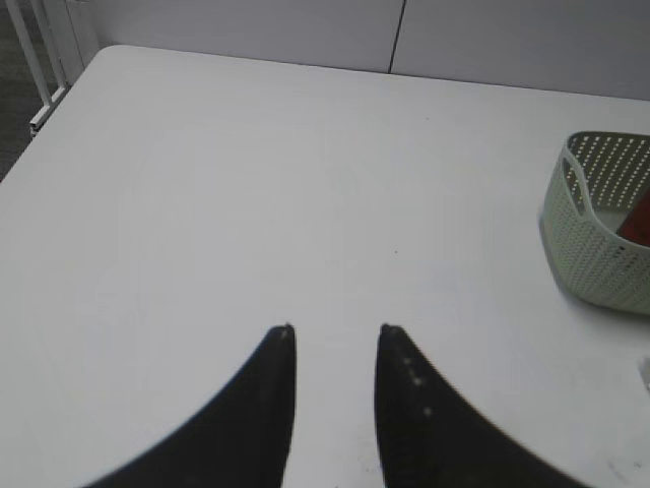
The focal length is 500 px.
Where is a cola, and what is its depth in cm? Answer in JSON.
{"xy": [640, 219], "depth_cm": 40.2}
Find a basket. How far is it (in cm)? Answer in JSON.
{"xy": [594, 254], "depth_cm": 36.7}
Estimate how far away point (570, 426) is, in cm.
34.0
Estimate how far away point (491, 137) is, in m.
0.568
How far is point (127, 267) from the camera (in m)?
0.414
